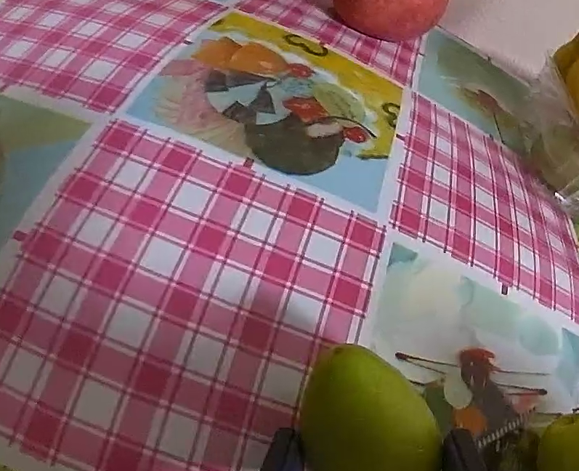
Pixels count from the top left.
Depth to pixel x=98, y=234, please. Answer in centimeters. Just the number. 14.4
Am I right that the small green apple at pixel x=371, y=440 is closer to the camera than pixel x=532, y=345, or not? Yes.
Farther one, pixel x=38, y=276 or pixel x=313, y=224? pixel x=313, y=224
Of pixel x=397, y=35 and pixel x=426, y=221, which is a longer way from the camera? pixel x=397, y=35
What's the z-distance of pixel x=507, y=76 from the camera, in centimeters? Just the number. 33.3
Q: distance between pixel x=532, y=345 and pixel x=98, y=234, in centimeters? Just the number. 18.3
